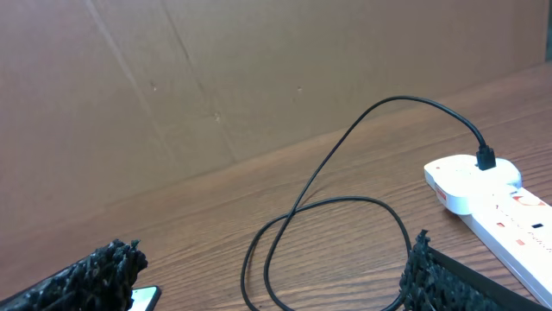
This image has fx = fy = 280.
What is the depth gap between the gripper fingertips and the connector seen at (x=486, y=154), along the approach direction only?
Close to 6.7 in.

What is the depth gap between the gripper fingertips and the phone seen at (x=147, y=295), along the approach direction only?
Close to 7.2 in.

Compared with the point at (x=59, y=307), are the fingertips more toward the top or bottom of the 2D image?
The fingertips are closer to the top edge than the point at (x=59, y=307).

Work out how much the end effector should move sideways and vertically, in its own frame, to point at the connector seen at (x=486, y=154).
Move the gripper 7.9 in right and 1.5 in down.

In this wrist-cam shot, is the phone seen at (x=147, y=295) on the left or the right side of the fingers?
The phone seen at (x=147, y=295)? left.

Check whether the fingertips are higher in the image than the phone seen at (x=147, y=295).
Yes.

